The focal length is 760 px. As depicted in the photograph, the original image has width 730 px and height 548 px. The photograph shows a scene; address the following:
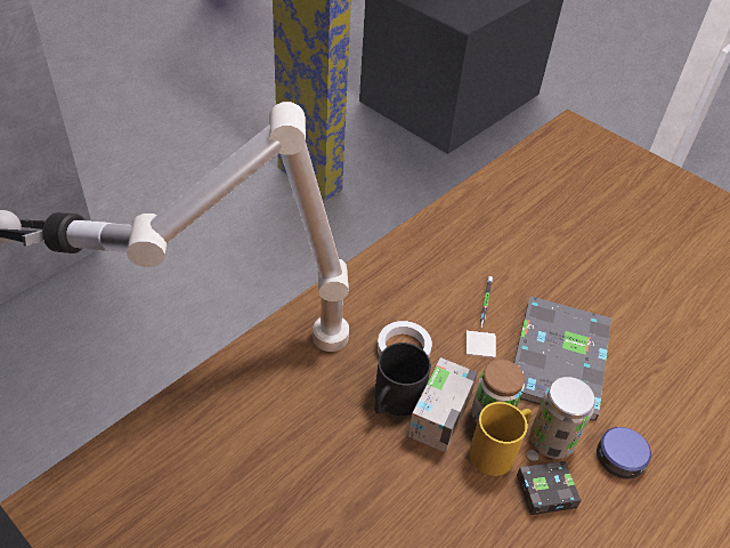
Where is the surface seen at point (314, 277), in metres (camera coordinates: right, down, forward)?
(-0.172, 0.014, 2.557)

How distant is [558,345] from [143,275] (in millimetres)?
1547

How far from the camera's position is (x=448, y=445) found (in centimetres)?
130.3

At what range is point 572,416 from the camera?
1.21 metres

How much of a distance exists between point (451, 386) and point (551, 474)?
0.22 m

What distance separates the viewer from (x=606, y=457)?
1.28 metres

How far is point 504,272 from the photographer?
160.8 centimetres

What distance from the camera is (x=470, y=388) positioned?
1306 mm

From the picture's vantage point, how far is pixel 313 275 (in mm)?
2564

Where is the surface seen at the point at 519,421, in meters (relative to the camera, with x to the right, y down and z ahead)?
(0.256, 0.244, 1.254)

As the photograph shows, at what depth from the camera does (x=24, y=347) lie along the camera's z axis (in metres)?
2.29

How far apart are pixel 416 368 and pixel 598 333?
0.38 metres

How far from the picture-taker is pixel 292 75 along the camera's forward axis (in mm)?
2573

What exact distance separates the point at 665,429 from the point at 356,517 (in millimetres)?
583

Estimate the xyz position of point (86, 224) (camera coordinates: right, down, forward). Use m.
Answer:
(-0.408, -0.073, 1.102)

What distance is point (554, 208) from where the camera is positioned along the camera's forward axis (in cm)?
176.0

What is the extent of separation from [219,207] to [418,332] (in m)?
1.51

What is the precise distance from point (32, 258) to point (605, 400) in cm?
182.2
